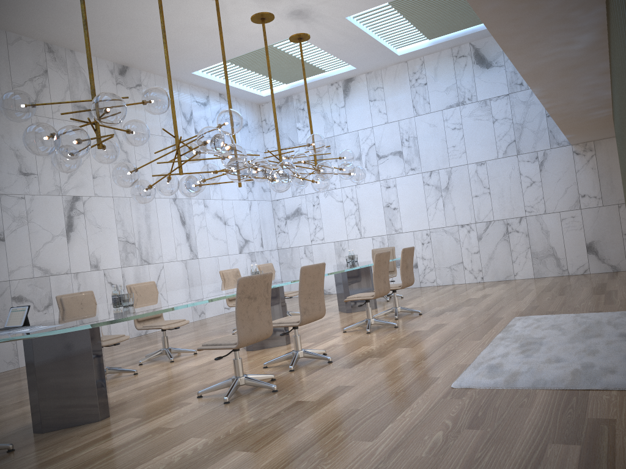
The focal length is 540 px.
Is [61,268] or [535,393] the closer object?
[535,393]

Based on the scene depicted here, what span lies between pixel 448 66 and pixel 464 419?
966cm

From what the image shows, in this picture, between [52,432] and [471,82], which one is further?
[471,82]

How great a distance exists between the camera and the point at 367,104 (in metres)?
12.5

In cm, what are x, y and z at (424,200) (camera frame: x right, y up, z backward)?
(245, 74, -1189)

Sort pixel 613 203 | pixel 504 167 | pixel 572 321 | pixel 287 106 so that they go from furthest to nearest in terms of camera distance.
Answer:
pixel 287 106 → pixel 504 167 → pixel 613 203 → pixel 572 321

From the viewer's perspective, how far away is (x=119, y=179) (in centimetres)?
581

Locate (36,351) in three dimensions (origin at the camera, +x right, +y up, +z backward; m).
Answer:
(-2.14, -0.91, -4.20)

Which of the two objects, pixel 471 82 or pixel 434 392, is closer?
pixel 434 392

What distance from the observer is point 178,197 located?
10931 millimetres

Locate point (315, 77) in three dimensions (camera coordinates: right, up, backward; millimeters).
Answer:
(49, 3627, -12541)

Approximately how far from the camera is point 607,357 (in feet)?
13.8

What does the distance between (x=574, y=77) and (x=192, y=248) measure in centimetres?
787

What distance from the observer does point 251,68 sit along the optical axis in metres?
11.5

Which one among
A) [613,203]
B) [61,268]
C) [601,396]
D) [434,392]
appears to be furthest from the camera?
[613,203]

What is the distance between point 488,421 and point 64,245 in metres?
7.36

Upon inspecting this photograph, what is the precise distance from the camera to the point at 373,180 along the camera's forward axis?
12462 millimetres

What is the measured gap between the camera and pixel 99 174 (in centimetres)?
933

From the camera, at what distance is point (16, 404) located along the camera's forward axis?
5.33 meters

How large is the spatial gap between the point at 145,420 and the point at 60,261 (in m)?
5.15

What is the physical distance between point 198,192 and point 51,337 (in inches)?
112

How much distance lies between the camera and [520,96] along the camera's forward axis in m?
10.8

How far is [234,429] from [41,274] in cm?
577
